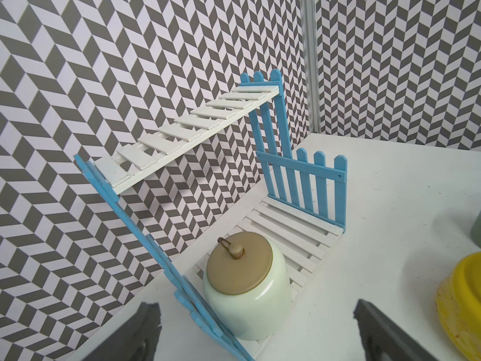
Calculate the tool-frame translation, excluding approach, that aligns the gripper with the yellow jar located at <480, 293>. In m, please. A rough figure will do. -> Right by 0.26m and down by 0.11m.
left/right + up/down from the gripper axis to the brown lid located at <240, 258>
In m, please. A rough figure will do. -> Left by 0.01m and down by 0.13m.
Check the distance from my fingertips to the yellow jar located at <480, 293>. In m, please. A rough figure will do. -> Approx. 0.29m.
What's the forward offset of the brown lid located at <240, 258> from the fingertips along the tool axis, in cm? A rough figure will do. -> Approx. 16cm.
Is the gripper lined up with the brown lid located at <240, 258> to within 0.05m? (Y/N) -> N.
